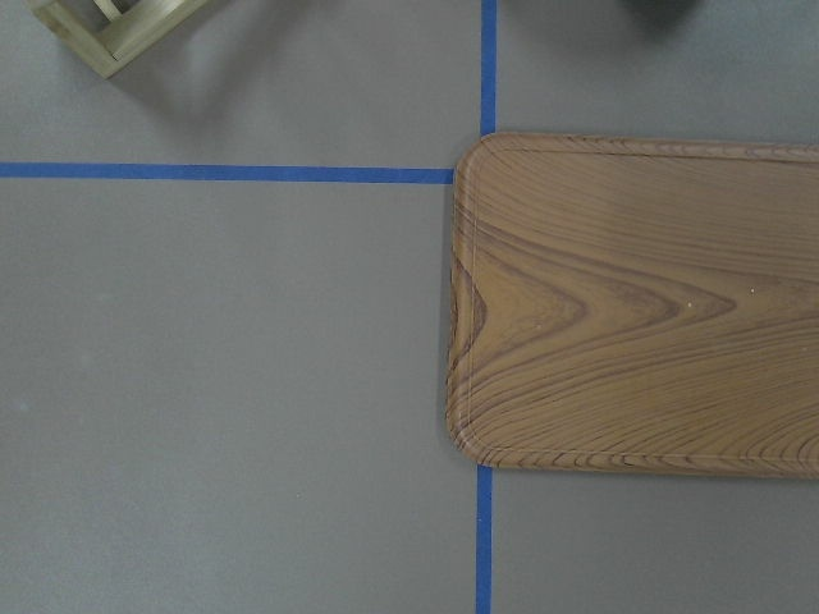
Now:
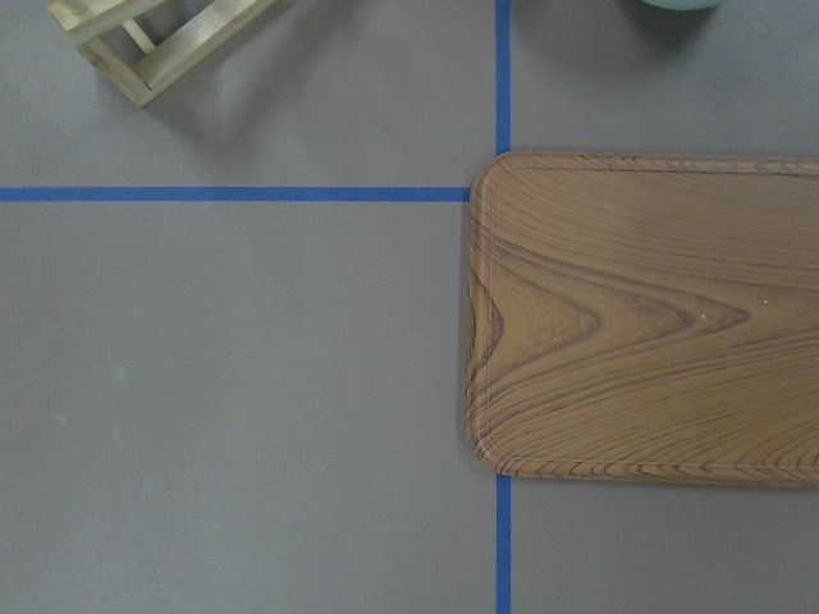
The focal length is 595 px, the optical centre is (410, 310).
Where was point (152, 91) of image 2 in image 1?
[118, 61]
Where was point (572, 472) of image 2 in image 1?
[555, 463]
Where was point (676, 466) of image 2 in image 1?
[659, 457]
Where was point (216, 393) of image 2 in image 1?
[187, 381]
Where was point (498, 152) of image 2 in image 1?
[483, 133]
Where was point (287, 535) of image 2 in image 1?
[261, 528]
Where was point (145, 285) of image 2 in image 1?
[111, 268]
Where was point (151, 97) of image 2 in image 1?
[117, 68]
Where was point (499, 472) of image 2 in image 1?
[480, 463]
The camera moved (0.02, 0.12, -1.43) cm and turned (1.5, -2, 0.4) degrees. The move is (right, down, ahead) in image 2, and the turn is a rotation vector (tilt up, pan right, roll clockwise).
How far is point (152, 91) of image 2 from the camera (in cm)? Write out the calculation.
Same point in image 1: (118, 61)
Lens distortion: small
With the camera's turn undone = (118, 61) rotated by (-1.5, 2, -0.4) degrees = (145, 85)
Disparity in x = 145 - 152 = -7 px, too small to triangulate
Depth by eye ≈ 41.3 cm
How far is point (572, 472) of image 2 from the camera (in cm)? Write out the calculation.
Same point in image 1: (555, 463)
Lens distortion: small
With the camera's turn undone = (555, 463) rotated by (-1.5, 2, -0.4) degrees = (579, 480)
Disparity in y = 480 - 472 = 8 px, too small to triangulate
Depth by eye ≈ 38.8 cm
